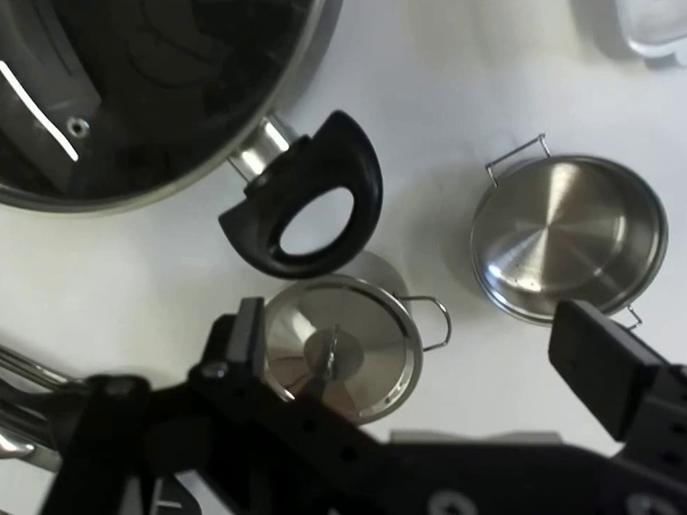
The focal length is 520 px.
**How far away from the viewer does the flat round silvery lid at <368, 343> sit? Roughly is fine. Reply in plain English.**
Maybe 294 mm.

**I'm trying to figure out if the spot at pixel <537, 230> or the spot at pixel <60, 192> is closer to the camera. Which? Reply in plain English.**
The spot at pixel <60, 192>, by the look of it.

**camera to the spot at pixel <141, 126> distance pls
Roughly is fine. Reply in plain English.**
Roughly 334 mm.

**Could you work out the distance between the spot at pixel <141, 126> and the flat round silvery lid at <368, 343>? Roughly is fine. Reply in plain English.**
I'd say 202 mm.

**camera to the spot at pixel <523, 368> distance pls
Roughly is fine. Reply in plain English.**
The depth is 364 mm.

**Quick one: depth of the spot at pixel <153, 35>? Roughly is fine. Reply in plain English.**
Depth: 319 mm.

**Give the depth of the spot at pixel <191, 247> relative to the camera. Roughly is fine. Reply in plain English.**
It's roughly 363 mm from the lens.

